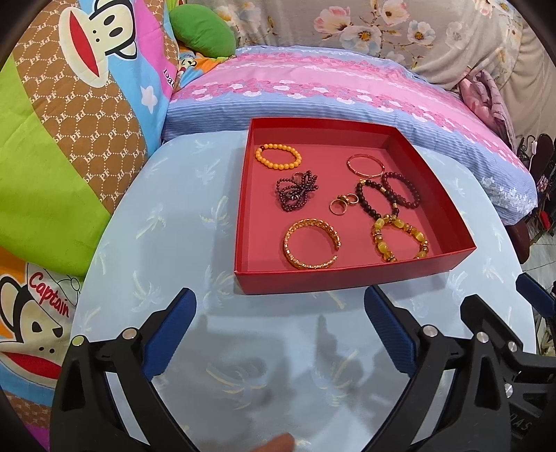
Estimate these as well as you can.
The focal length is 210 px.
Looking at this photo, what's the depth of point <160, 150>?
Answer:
33.4cm
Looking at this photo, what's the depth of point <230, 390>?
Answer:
13.3cm
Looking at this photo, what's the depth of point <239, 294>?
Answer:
18.5cm
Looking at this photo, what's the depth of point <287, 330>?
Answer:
16.5cm
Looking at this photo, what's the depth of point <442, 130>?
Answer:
36.2cm
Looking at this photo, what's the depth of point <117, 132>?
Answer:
23.3cm
